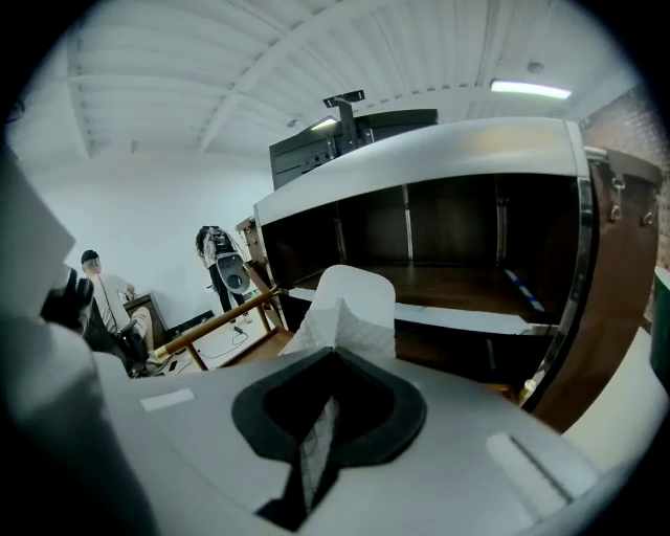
the shelf at (460,314) depth: 249 mm.
the spot at pixel (277,181) depth (from camera): 1041 mm.
the spot at pixel (284,331) z distance from camera: 488 mm.
